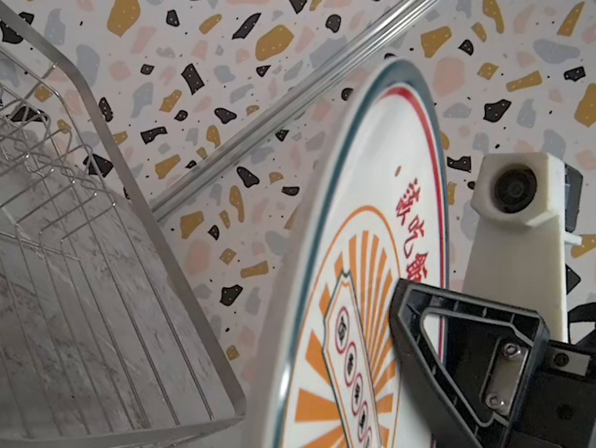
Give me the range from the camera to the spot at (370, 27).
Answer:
Close to 36 in.
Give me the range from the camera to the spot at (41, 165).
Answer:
Close to 23 in.
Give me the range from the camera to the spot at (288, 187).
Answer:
Close to 35 in.
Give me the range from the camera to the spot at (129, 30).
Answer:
Close to 26 in.
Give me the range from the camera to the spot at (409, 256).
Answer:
Close to 7 in.
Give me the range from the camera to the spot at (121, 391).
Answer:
Close to 19 in.
